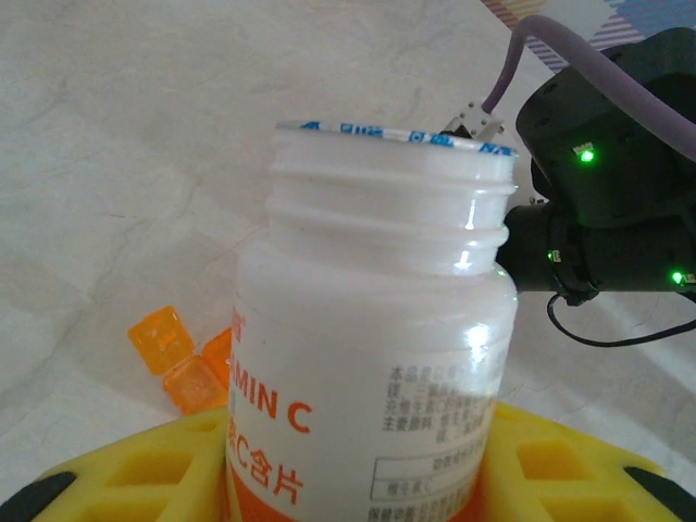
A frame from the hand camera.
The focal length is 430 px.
Tell me if the uncapped pill bottle at [381, 326] is nearer to the camera than 28 mm. Reply YES or NO.
Answer: NO
Which of pixel [371, 451] and pixel [171, 198] is at the greater distance from the camera? Tell me briefly.
Answer: Pixel [171, 198], I'd say.
Please report the distance between the lens and pixel [405, 60]. (in millimetres) Roughly is fine. Tell me briefly.
Answer: Looks like 504 mm.
How far away from the viewer does pixel [542, 246] sit (millimetres)? Roughly is fine. Tell me briefly.
Answer: Its depth is about 248 mm.
Straight-line distance, the uncapped pill bottle at [381, 326] to pixel [655, 177] (millimetres)? Roughly is fine. Tell me briefly.
Answer: 179 mm
What's the z-distance of pixel [206, 484] from the camera (millimetres)? Roughly is fine. Tell me briefly.
Answer: About 67 mm from the camera.
